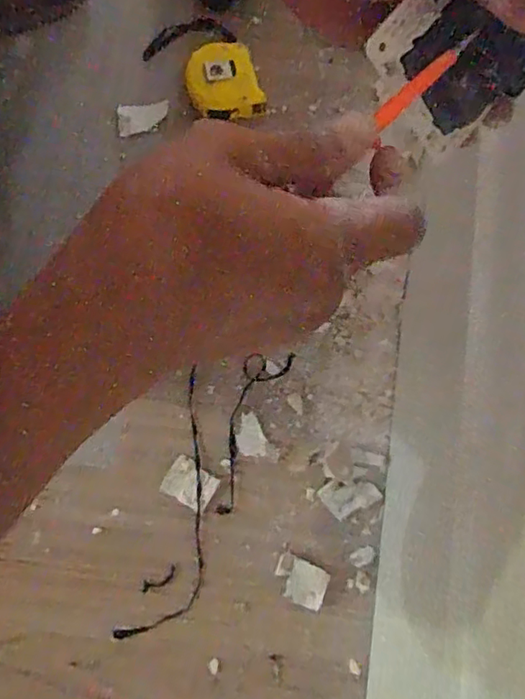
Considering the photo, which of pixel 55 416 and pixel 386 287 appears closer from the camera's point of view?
pixel 55 416

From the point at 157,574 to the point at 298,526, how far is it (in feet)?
0.468

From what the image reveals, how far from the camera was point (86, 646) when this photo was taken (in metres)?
0.562

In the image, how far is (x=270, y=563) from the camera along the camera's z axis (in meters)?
0.572

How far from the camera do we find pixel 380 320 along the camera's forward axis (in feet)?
1.936

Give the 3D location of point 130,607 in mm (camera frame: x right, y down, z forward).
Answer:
(-125, 238, 565)

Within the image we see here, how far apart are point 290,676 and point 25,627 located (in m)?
0.253

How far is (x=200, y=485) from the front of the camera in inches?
22.61

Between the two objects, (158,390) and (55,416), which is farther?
(158,390)

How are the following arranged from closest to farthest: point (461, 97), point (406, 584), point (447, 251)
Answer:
1. point (461, 97)
2. point (406, 584)
3. point (447, 251)

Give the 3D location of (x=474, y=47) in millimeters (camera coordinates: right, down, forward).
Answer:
(91, -131, 227)

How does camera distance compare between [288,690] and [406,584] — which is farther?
[288,690]

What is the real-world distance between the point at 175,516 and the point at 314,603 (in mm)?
154

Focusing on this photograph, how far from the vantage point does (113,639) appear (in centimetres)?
56.0

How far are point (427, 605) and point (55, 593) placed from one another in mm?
344

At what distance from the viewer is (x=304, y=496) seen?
57.6 centimetres

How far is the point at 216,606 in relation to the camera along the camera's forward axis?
1.863ft

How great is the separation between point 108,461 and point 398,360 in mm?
310

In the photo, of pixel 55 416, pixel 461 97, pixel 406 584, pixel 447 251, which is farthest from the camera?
pixel 447 251

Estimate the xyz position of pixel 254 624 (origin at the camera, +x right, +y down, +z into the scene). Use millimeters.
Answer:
(-7, 254, 569)

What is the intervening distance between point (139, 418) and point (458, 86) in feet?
1.446

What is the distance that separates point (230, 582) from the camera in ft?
1.869

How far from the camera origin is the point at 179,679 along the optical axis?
0.555 meters
